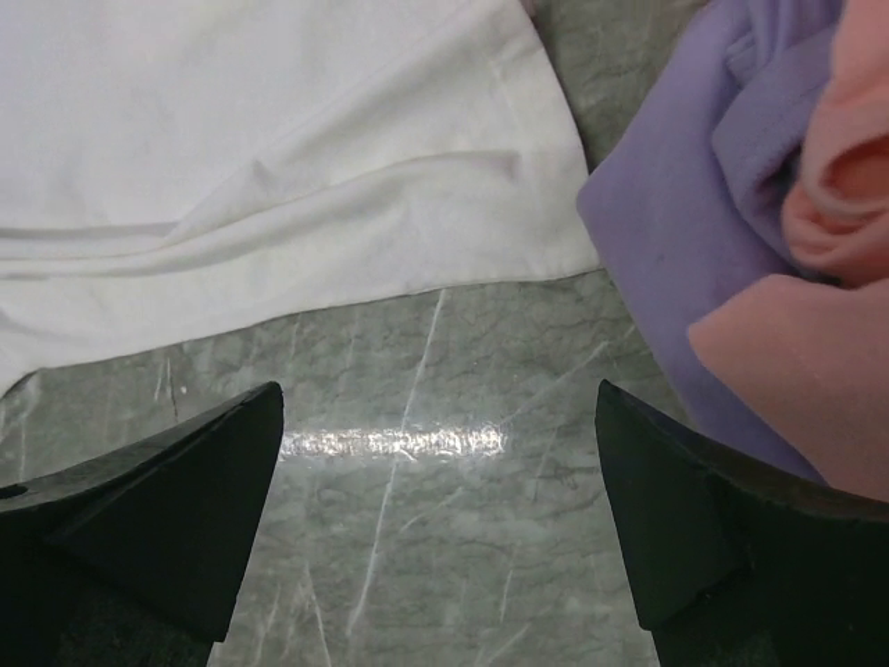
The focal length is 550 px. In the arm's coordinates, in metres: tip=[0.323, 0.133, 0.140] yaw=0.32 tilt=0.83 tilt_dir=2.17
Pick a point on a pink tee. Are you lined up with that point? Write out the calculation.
Pink tee: at (813, 348)
Where the gripper would land, going straight down: (520, 347)
Offset right in the picture ≈ 0.093 m
Offset up in the picture ≈ 0.017 m
Picture right, in the arm's axes = (cos(yaw), sin(yaw)) = (cos(0.32), sin(0.32)) = (0.949, 0.315)
Picture up, in the arm's axes = (-sin(yaw), cos(yaw)) = (-0.315, 0.949)
Move = offset right * picture right + offset up * picture up = 0.093 * (0.949, 0.315) + 0.017 * (-0.315, 0.949) = (0.083, 0.045) m
Target = tip + move = (0.323, 0.133) + (0.083, 0.045) = (0.406, 0.178) m
Distance to move = sqrt(0.083^2 + 0.045^2) = 0.094 m
Lined up (within 0.02 m)? 0.094 >= 0.02, so no
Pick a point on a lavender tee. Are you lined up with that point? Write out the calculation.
Lavender tee: at (681, 223)
Where the gripper would land, going straight down: (520, 347)
Offset right in the picture ≈ 0.065 m
Offset up in the picture ≈ 0.051 m
Picture right, in the arm's axes = (cos(yaw), sin(yaw)) = (cos(0.32), sin(0.32)) = (0.949, 0.315)
Picture up, in the arm's axes = (-sin(yaw), cos(yaw)) = (-0.315, 0.949)
Move = offset right * picture right + offset up * picture up = 0.065 * (0.949, 0.315) + 0.051 * (-0.315, 0.949) = (0.046, 0.069) m
Target = tip + move = (0.323, 0.133) + (0.046, 0.069) = (0.369, 0.202) m
Distance to move = sqrt(0.046^2 + 0.069^2) = 0.083 m
Lined up (within 0.02 m)? 0.083 >= 0.02, so no
